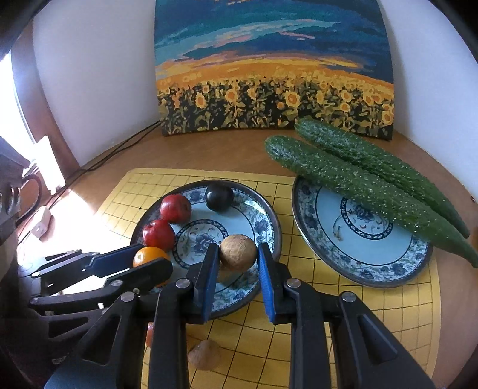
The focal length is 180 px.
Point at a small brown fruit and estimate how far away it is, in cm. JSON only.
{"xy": [238, 250], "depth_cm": 11.0}
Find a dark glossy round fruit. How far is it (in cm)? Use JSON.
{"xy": [220, 196], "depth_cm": 17.7}
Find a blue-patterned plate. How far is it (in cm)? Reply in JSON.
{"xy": [372, 251], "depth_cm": 13.1}
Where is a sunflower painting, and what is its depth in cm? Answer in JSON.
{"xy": [236, 64], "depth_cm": 26.6}
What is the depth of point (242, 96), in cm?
29.6
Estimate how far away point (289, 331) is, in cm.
10.8
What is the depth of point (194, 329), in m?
0.116
